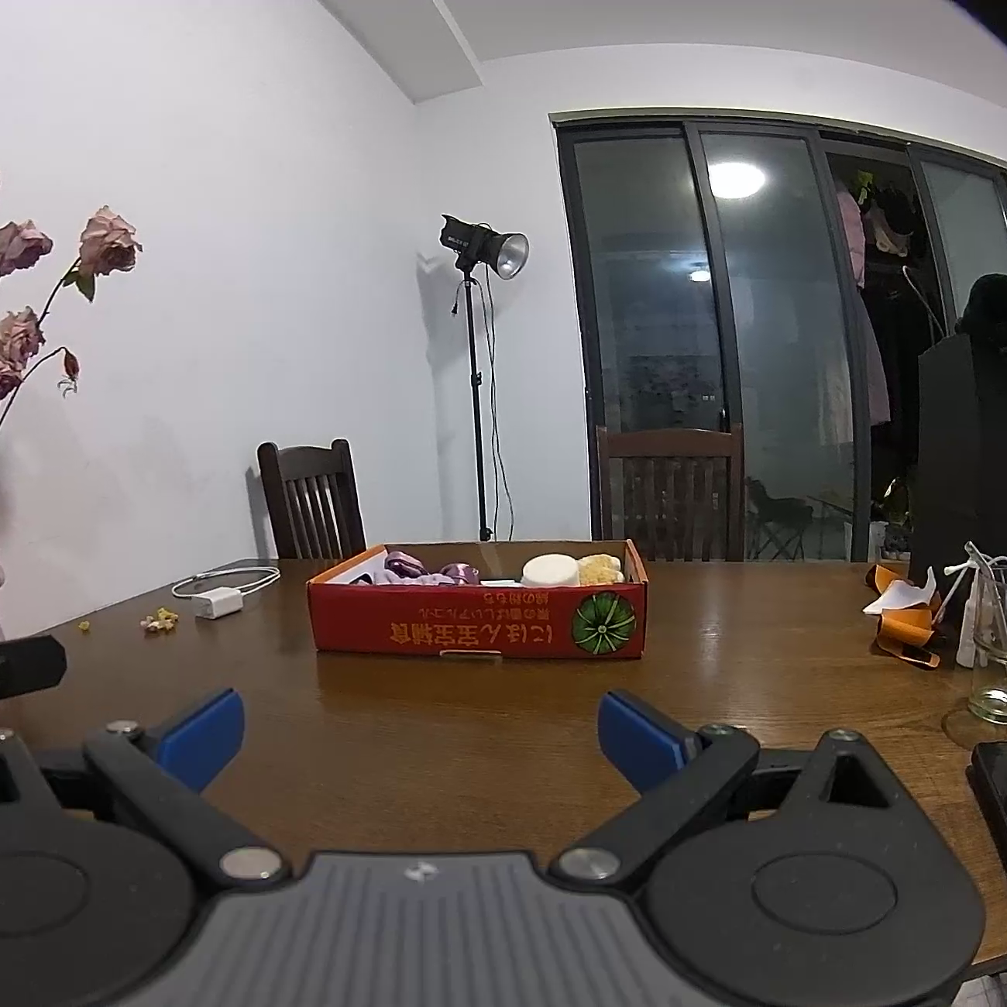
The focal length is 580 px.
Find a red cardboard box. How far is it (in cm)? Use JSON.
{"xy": [586, 623], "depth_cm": 49.7}
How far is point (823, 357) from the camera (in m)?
1.792
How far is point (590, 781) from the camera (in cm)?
31.8
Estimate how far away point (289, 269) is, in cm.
128.2
